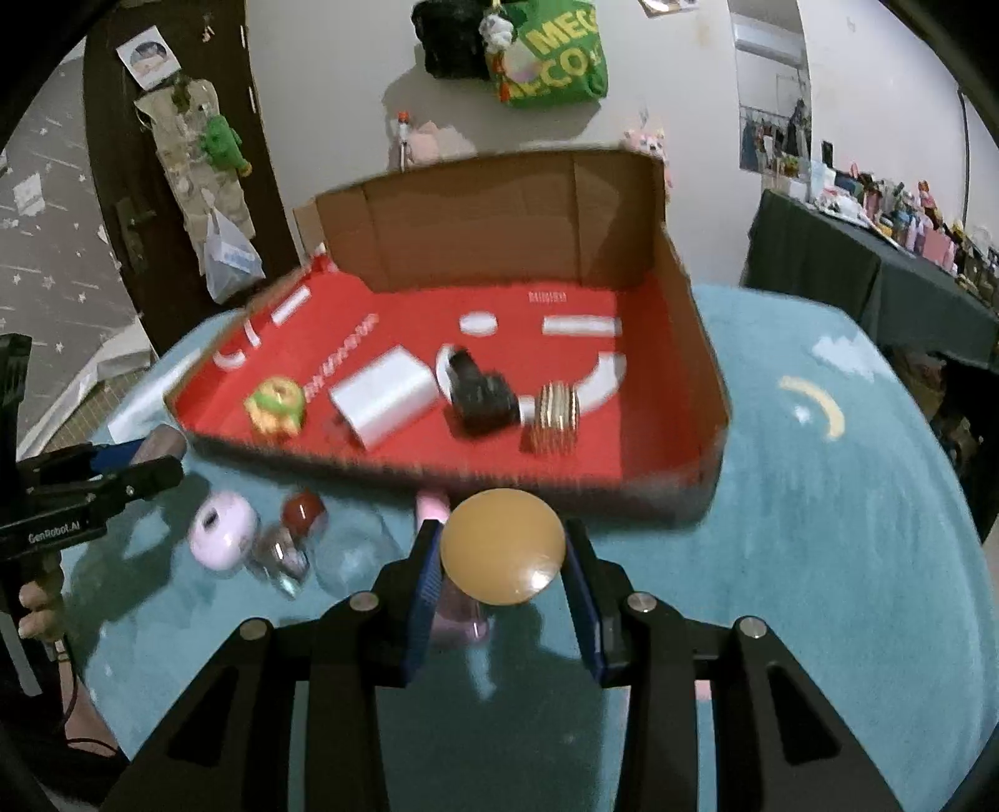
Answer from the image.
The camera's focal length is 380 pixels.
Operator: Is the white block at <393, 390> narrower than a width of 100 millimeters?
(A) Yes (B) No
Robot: A
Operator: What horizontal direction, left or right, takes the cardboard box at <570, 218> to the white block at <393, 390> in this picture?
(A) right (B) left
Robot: B
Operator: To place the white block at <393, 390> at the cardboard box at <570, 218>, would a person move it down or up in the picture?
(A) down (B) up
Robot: B
